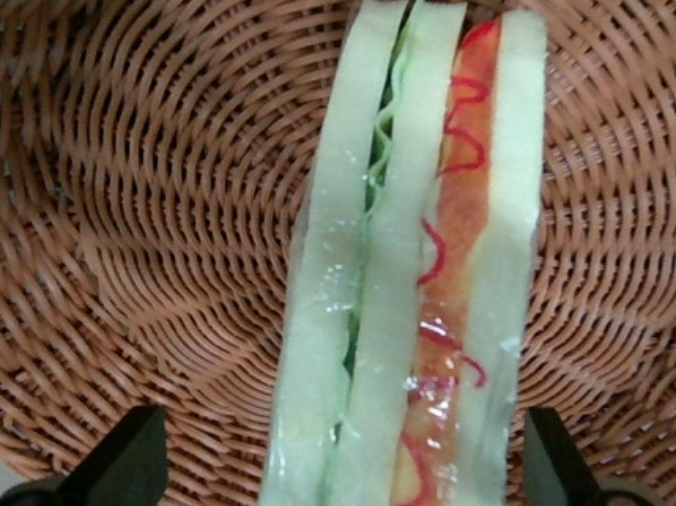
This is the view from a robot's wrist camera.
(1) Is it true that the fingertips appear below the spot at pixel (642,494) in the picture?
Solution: No.
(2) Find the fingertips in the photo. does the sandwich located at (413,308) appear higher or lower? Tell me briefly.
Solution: In the photo, the sandwich located at (413,308) appears higher than the fingertips.
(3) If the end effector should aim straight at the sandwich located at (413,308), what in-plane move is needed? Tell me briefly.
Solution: Shift it 1.6 cm right and 3.9 cm up.
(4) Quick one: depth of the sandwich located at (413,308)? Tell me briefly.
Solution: 12.9 cm from the camera.
